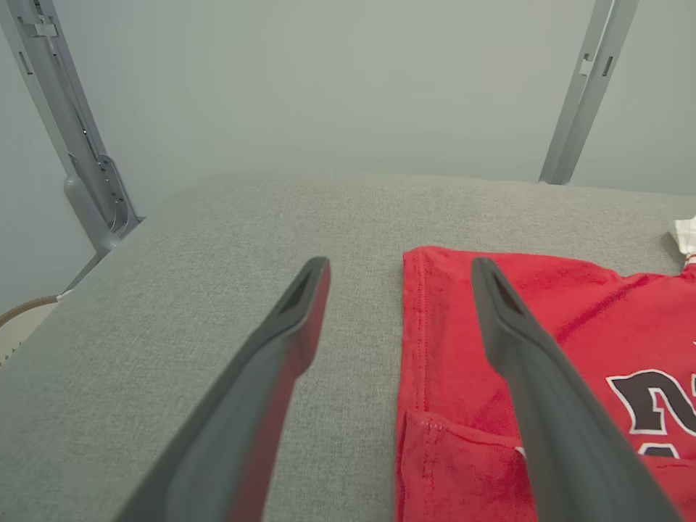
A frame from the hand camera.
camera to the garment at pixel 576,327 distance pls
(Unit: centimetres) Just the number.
24.0
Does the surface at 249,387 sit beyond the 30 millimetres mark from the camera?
yes
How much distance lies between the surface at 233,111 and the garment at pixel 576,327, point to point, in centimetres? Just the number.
72.6
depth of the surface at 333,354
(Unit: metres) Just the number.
0.241
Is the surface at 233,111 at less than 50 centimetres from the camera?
no
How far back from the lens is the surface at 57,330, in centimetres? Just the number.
28.3
